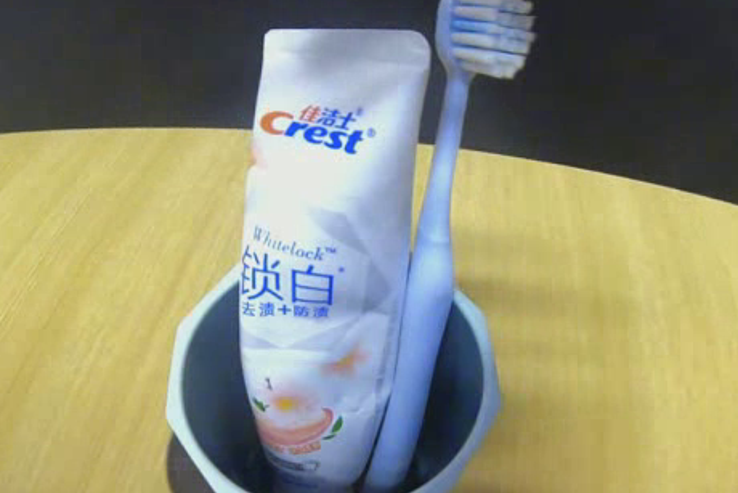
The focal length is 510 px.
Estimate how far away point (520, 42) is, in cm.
7.6
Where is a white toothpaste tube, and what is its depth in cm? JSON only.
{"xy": [345, 76], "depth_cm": 8.7}
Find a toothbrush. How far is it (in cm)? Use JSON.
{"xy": [482, 16], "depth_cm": 7.5}
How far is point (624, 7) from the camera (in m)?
0.21
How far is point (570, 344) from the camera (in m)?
0.23
